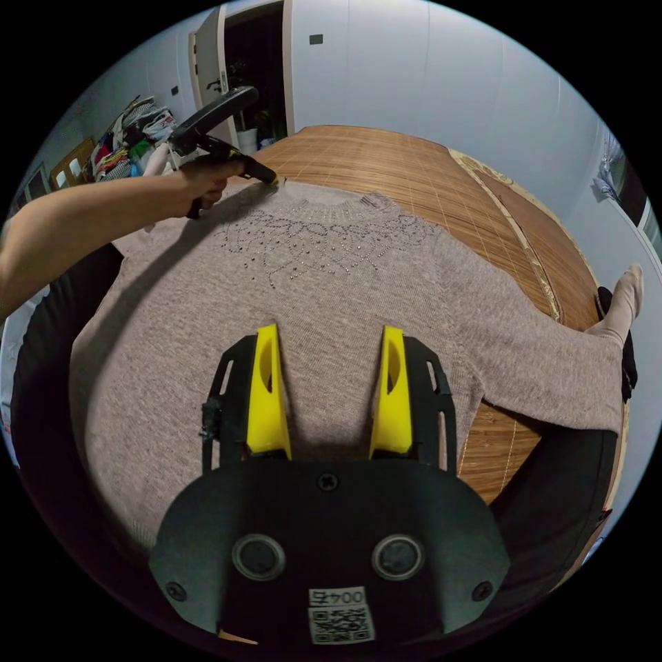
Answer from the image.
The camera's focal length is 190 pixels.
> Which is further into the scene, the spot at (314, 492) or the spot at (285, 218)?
It's the spot at (285, 218).
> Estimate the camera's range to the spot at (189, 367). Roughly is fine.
I'd estimate 16 centimeters.
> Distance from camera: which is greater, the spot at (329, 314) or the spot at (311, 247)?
Probably the spot at (311, 247).
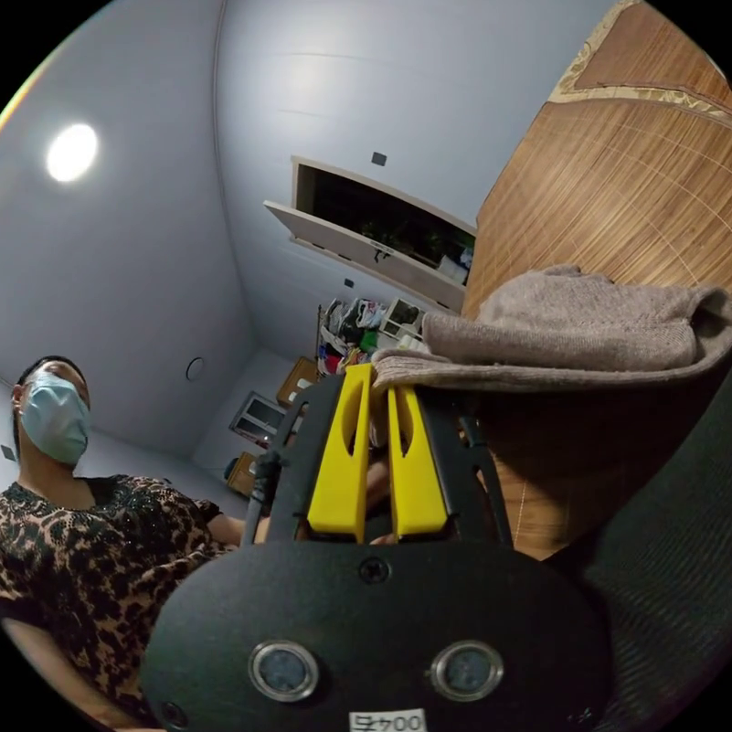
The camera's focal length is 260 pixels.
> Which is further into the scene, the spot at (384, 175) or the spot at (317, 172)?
It's the spot at (317, 172).
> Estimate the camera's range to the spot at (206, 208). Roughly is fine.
I'd estimate 243 centimeters.
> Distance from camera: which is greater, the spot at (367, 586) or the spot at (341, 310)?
Probably the spot at (341, 310).
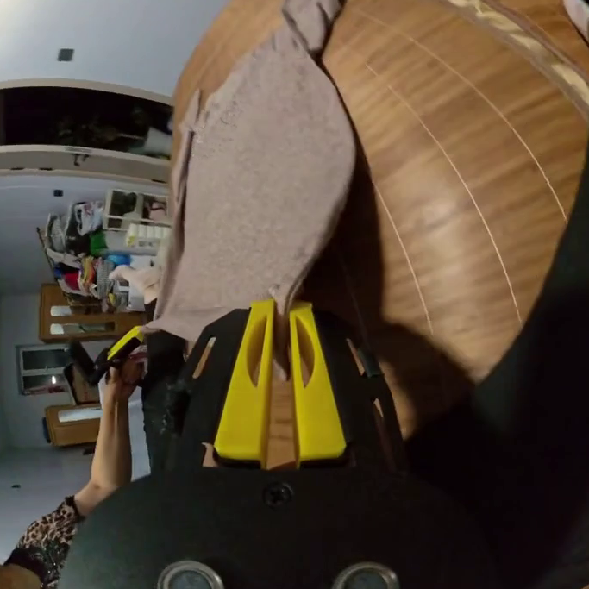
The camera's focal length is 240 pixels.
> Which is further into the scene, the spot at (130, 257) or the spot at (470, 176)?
It's the spot at (130, 257).
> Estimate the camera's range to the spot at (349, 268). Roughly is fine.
I'd estimate 19 centimeters.
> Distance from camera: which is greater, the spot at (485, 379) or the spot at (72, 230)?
Probably the spot at (72, 230).
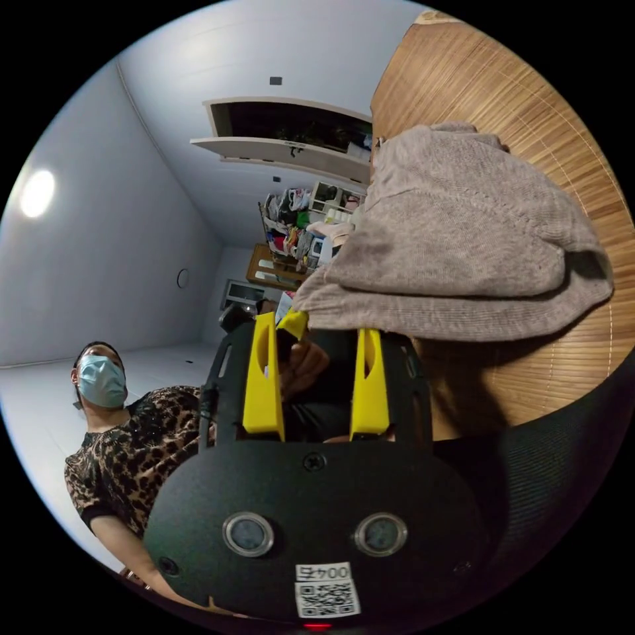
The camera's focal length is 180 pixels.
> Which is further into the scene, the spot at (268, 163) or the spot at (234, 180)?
It's the spot at (234, 180).
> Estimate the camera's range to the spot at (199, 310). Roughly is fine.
I'd estimate 452 centimeters.
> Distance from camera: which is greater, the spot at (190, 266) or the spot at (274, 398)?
Probably the spot at (190, 266).
